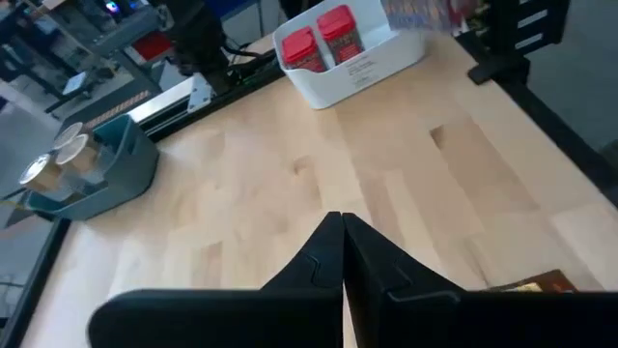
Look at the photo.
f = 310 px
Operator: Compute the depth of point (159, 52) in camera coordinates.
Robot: ~83.7 inches.
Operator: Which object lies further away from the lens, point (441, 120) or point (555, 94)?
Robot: Point (555, 94).
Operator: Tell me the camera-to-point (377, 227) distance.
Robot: ~12.5 inches.
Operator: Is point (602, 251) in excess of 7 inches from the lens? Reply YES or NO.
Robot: YES.
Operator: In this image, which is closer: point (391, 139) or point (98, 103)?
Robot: Point (391, 139).
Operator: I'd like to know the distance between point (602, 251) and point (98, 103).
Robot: ~163.5 inches.
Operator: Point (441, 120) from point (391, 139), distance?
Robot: ~2.3 inches.
